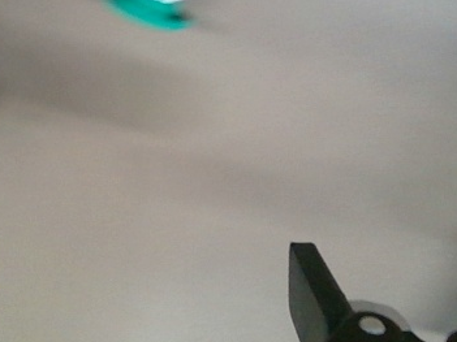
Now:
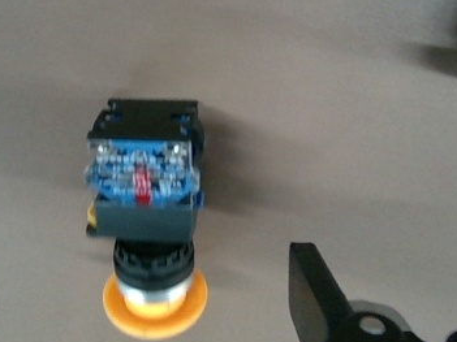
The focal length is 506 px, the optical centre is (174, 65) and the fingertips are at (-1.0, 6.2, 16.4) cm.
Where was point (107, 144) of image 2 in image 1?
out of view
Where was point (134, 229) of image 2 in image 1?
out of view
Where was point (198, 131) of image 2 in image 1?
out of view
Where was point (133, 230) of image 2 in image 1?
out of view
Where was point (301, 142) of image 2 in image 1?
[17, 52]
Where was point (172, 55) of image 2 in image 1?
out of view
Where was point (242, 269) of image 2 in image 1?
out of view
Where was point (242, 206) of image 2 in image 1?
out of view
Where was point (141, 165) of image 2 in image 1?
out of view
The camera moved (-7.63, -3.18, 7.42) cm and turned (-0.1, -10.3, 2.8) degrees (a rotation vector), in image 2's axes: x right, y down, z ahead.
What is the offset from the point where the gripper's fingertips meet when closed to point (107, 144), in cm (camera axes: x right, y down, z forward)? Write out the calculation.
In image 1: out of view, so can't triangulate
Depth ≈ 15.6 cm
Right of the camera = (x − centre x) × depth / focal length = (107 − 174) × 15.6 / 506 = -2.1 cm
Down from the camera = (y − centre y) × depth / focal length = (144 − 65) × 15.6 / 506 = 2.4 cm
Offset = (right, down, depth) − fingertips = (-2.1, 2.4, 15.6) − (-1.0, 6.2, 16.4) = (-1.1, -3.8, -0.8) cm
Between the fingers? no
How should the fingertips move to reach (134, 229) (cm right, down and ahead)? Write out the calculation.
In image 1: out of view, so can't triangulate
Depth ≈ 16.6 cm
Right of the camera = (x − centre x) × depth / focal length = (134 − 174) × 16.6 / 506 = -1.3 cm
Down from the camera = (y − centre y) × depth / focal length = (229 − 65) × 16.6 / 506 = 5.4 cm
Offset = (right, down, depth) − fingertips = (-1.3, 5.4, 16.6) − (-1.0, 6.2, 16.4) = (-0.3, -0.8, 0.2) cm
Between the fingers? yes
